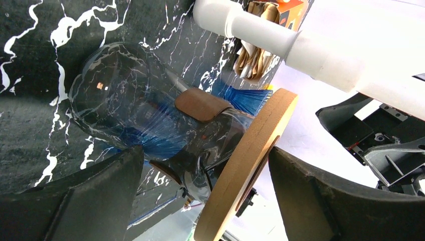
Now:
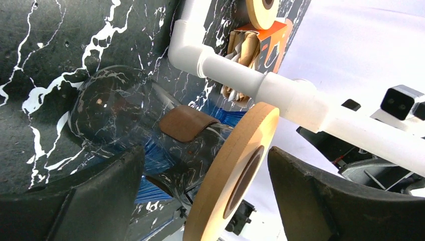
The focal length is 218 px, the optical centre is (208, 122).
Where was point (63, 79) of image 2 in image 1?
[93, 15]
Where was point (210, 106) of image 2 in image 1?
[222, 82]
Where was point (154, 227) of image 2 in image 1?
[158, 203]
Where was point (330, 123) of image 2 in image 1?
[366, 81]
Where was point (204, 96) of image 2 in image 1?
[218, 68]
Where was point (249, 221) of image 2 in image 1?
[251, 203]
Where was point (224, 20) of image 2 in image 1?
out of view
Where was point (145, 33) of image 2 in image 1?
out of view
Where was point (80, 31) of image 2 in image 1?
out of view
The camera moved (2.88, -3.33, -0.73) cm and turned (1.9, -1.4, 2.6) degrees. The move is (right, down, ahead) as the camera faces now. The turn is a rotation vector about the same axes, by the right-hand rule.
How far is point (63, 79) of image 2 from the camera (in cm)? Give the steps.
Same point in image 1: (93, 15)
Lens distortion: small
Without the rotation = (93, 15) rotated by (-1.9, 1.4, -2.6) degrees = (97, 30)
Shift in y = 30 - 79 = -49 px
Pixels from centre = 30 - 122 = -92 px
Depth = (focal length * move down - pixels from centre * move ahead) / shift = (218 * (-3.33) - (-92) * (-0.73)) / (-49) = (-725.94 - 67.16) / (-49) = -793.1 / (-49) = 16.2 cm
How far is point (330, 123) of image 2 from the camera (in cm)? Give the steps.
Same point in image 1: (366, 81)
Lens distortion: small
Without the rotation = (366, 81) rotated by (-1.9, 1.4, -2.6) degrees = (371, 80)
Shift in y = 80 - 123 = -43 px
Pixels from centre = 80 - 122 = -42 px
Depth = (focal length * move down - pixels from centre * move ahead) / shift = (218 * (-3.33) - (-42) * (-0.73)) / (-43) = (-725.94 - 30.66) / (-43) = -756.6 / (-43) = 17.6 cm
